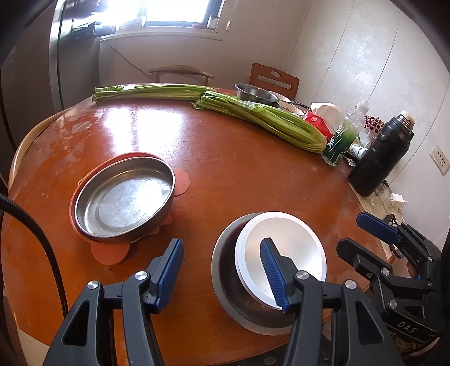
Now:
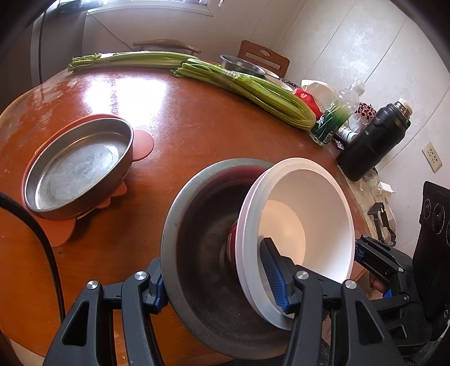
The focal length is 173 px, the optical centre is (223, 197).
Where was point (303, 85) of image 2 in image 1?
[313, 108]
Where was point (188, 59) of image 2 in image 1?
[206, 91]
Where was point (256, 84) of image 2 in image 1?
[270, 113]
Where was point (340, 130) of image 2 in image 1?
[351, 147]
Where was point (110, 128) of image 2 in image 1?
[149, 166]
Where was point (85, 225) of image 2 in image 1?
[133, 248]
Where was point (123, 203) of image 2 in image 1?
[166, 229]
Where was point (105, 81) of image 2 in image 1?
[131, 114]
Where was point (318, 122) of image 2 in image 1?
[329, 145]
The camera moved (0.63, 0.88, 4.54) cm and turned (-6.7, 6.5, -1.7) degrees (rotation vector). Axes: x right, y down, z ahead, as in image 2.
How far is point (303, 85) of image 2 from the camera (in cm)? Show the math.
In image 1: (313, 108)
Lens distortion: too large to triangulate
Estimated depth ≈ 41.2 cm
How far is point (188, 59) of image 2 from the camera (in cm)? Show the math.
In image 1: (206, 91)
Lens distortion: too large to triangulate
Estimated depth ≈ 36.2 cm
